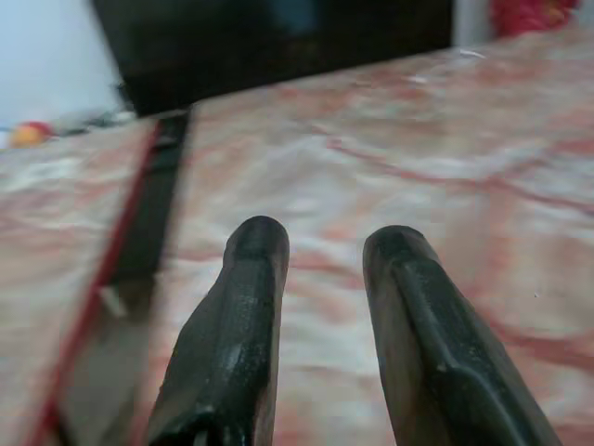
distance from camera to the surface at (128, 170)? Roughly 55.0 centimetres
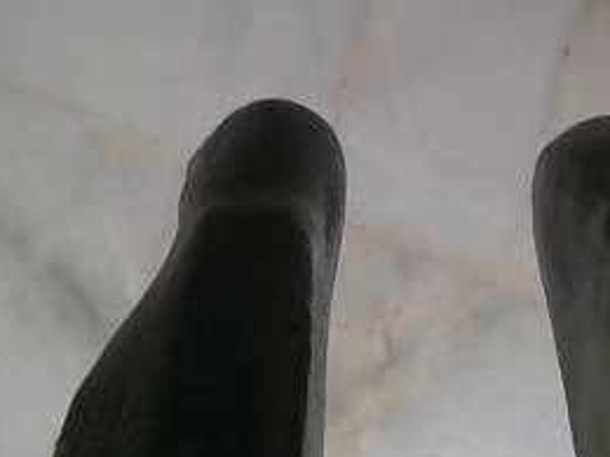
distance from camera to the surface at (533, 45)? Roughly 60.8 centimetres
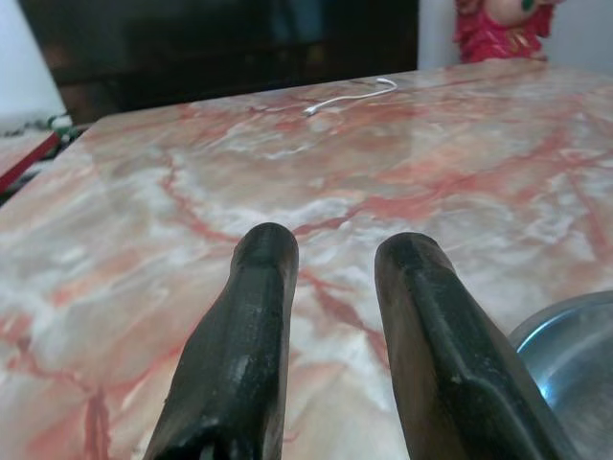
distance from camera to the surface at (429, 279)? Roughly 7.6 centimetres
